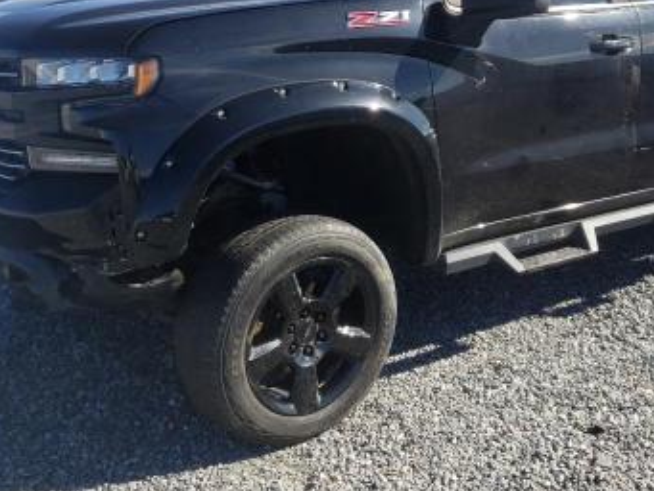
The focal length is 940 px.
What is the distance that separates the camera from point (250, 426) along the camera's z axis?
3400 mm

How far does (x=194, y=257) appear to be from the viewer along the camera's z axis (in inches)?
143

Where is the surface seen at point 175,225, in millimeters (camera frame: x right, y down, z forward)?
(-495, -69, 3159)

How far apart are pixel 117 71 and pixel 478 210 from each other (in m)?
1.60

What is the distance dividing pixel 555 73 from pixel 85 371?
2365mm

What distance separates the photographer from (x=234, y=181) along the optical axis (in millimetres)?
3633

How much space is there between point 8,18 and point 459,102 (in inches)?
67.3

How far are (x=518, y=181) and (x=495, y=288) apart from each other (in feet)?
4.09

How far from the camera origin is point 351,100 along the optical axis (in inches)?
132

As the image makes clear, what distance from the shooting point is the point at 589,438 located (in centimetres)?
347

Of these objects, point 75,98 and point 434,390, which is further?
point 434,390

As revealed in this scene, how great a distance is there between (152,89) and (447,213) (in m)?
1.34

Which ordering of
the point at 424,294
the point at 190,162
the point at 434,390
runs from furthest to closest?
the point at 424,294, the point at 434,390, the point at 190,162

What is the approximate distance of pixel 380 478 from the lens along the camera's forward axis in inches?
130

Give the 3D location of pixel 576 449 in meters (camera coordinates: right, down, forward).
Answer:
(0.90, 0.73, 3.39)

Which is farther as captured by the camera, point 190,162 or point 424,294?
point 424,294

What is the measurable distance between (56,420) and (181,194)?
1157mm

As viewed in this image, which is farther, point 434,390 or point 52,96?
point 434,390

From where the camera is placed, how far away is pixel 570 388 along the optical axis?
3.88 meters

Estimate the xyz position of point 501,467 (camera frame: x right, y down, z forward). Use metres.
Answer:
(0.61, 0.77, 3.30)

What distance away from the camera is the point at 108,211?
122 inches

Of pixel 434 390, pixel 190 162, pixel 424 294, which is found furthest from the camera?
pixel 424 294

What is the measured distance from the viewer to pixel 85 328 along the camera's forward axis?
4.54 metres
